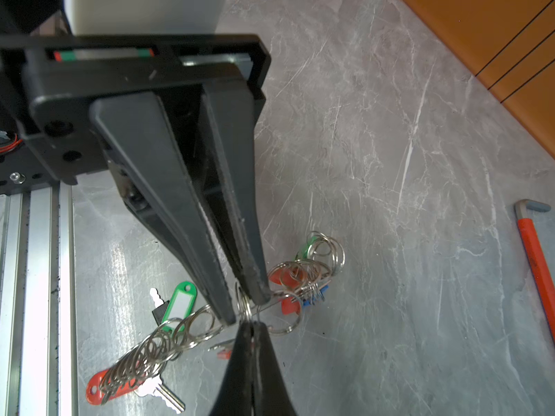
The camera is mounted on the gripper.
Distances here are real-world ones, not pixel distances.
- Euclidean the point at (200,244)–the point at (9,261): 27.9 cm.
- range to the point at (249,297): 9.5 cm.
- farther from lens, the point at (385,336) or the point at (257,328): The point at (385,336).
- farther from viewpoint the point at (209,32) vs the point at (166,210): The point at (209,32).
